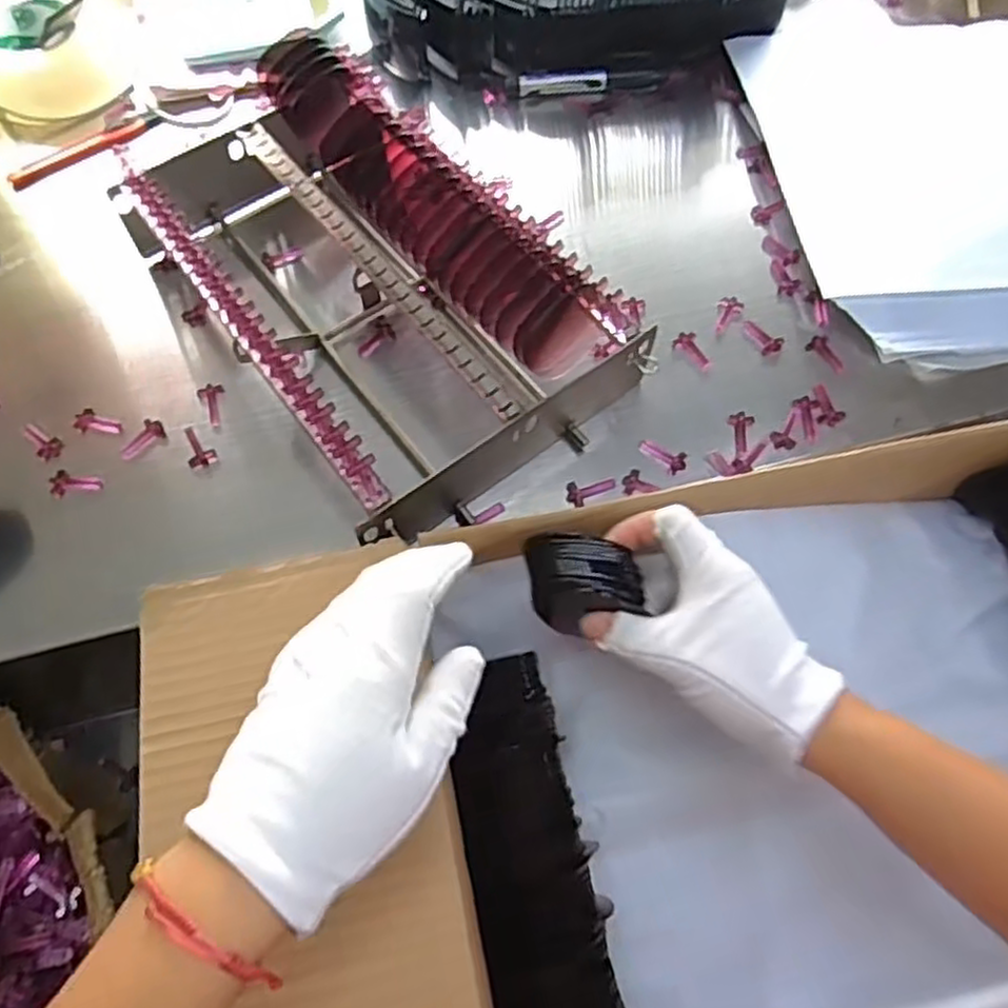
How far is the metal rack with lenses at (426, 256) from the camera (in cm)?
48.0
